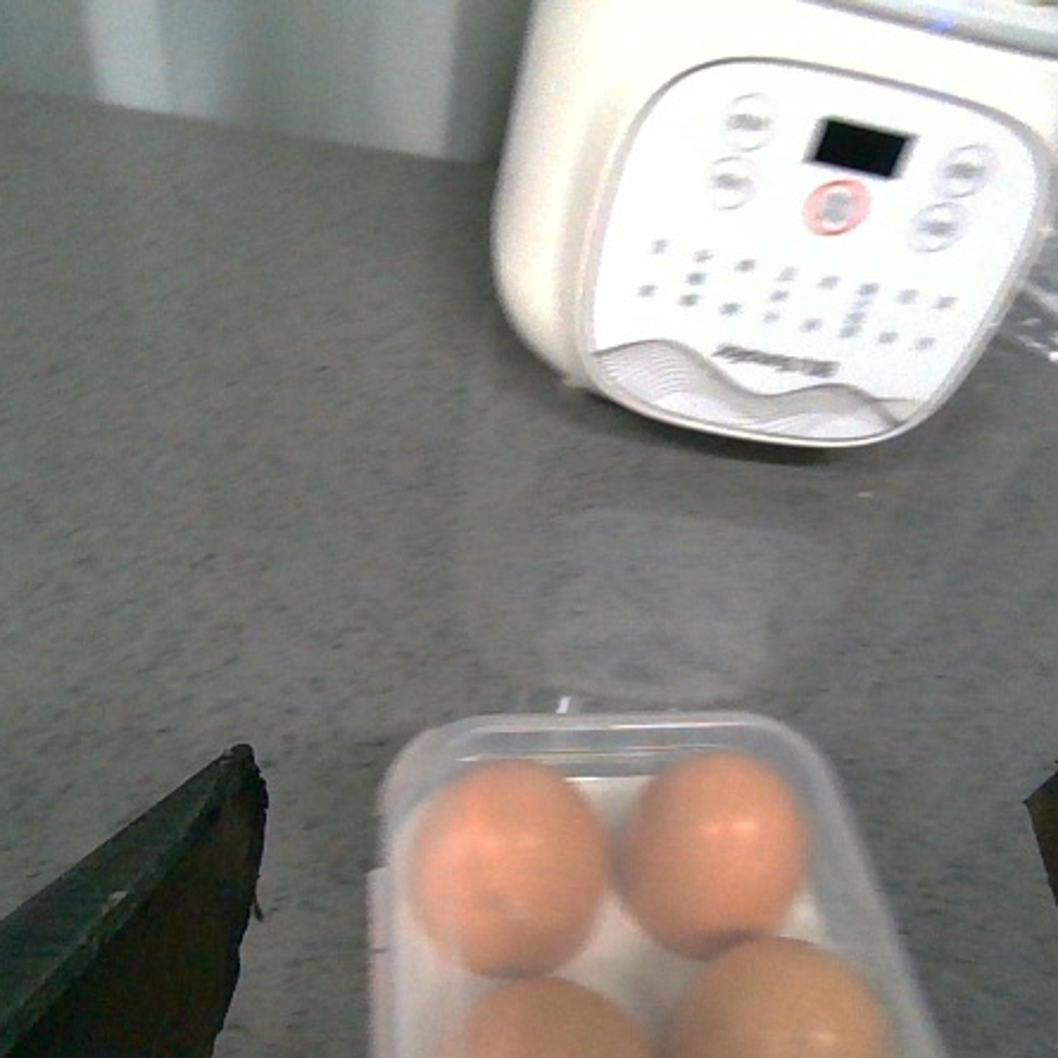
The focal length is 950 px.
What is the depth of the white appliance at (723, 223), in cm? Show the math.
Physical span ≈ 19.2 cm
Edges: (495, 223), (1044, 223)
Apparent span = 1044 - 495 = 549 px
Depth = focal length × physical span / apparent span = 950 × 19.2 / 549 = 33.2 cm
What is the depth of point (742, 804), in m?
0.20
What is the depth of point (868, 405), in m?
0.37
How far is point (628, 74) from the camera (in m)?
0.29
